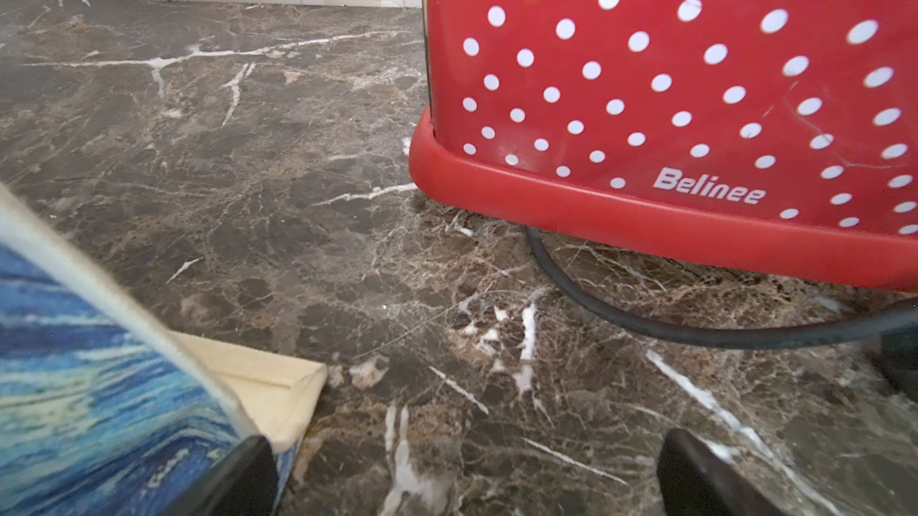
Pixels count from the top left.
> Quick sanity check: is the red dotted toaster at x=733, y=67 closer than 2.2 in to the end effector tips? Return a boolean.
false
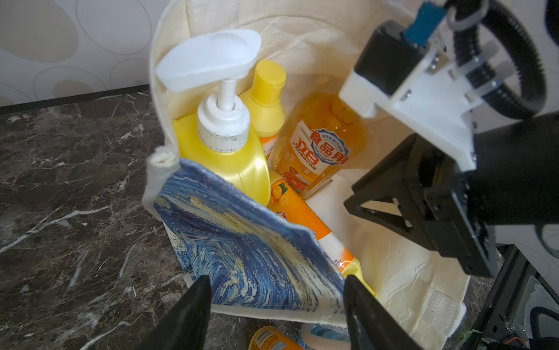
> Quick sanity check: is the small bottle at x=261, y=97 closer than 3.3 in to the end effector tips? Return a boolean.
false
